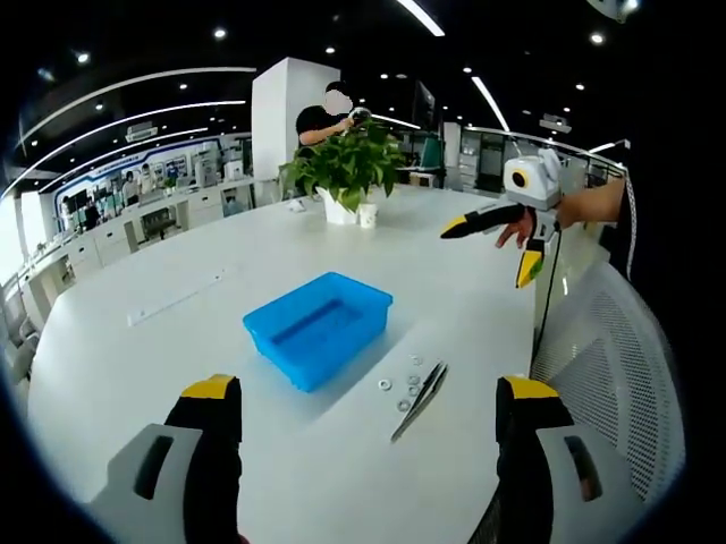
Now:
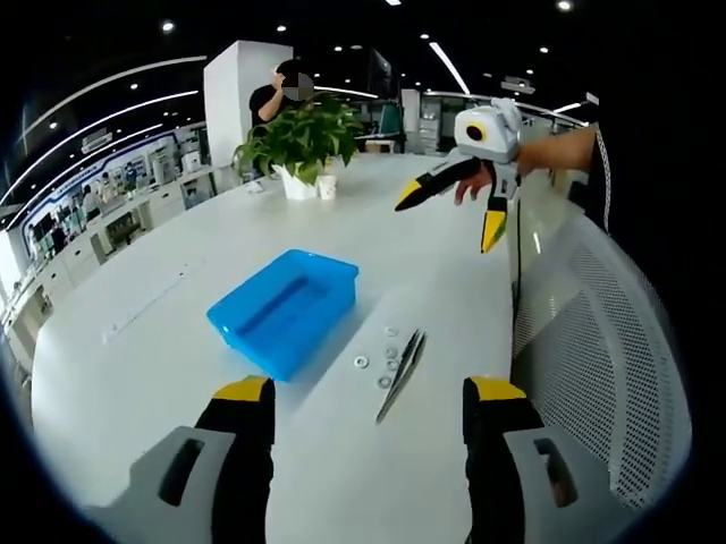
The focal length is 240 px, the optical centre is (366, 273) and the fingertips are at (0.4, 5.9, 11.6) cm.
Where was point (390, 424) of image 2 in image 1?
[405, 443]
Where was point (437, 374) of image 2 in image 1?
[455, 402]
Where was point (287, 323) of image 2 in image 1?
[319, 340]
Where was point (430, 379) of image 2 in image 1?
[448, 405]
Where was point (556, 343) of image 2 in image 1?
[569, 386]
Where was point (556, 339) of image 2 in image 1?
[570, 382]
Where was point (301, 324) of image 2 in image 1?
[331, 342]
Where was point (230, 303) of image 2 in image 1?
[267, 312]
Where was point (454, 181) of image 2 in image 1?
[499, 224]
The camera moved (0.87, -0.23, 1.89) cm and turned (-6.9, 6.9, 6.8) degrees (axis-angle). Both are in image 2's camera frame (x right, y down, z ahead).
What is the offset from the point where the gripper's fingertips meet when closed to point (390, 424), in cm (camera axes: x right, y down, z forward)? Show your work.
Same point in image 1: (405, 443)
Lens distortion: too large to triangulate
Depth by eye ≈ 18.6 cm
Right of the camera ≈ 2.1 cm
Down from the camera ≈ 13.8 cm
Offset = (right, down, depth) − fingertips = (2.1, 13.8, 18.6) − (0.4, 5.9, 11.6) = (1.7, 7.9, 7.0) cm
Between the fingers? no
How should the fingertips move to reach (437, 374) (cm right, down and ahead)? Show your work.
Same point in image 1: (455, 402)
Lens distortion: too large to triangulate
Depth by eye ≈ 22.8 cm
Right of the camera ≈ 7.4 cm
Down from the camera ≈ 10.7 cm
Offset = (right, down, depth) − fingertips = (7.4, 10.7, 22.8) − (0.4, 5.9, 11.6) = (7.0, 4.8, 11.2) cm
Between the fingers? no
